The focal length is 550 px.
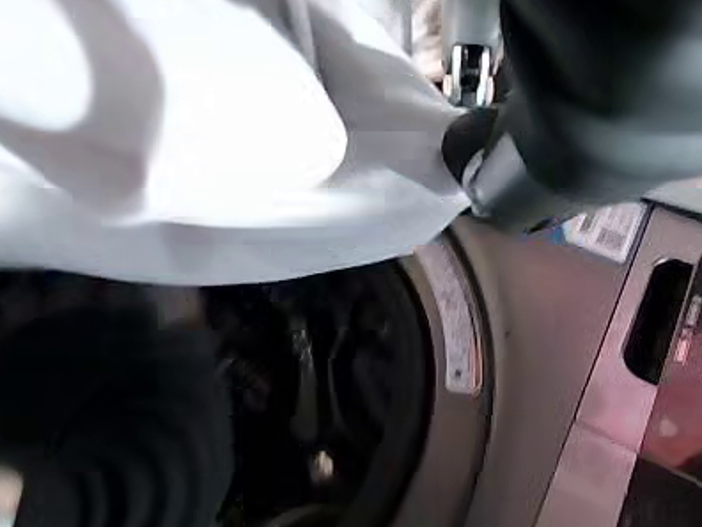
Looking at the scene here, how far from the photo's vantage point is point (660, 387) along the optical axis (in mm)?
333

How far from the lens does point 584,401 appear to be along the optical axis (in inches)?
13.26

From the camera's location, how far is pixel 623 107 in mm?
61

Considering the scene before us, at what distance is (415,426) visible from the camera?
0.352 m

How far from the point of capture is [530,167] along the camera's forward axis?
0.296 ft

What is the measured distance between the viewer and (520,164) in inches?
3.86

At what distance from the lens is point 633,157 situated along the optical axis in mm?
67

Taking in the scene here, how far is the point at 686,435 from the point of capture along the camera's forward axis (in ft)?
1.042

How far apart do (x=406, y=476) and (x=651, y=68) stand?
32.4 cm

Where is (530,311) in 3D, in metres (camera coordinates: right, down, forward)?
(0.122, 0.032, 0.367)

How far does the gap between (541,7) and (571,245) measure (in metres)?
0.346

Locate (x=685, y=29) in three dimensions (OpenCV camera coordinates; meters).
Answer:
(0.032, -0.023, 0.051)

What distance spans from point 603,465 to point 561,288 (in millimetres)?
114

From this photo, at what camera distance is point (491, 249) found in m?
0.387

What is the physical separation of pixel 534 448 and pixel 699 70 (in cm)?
31.7

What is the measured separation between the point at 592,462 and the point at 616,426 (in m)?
0.026

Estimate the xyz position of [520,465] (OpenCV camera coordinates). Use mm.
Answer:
(102, 121, 329)
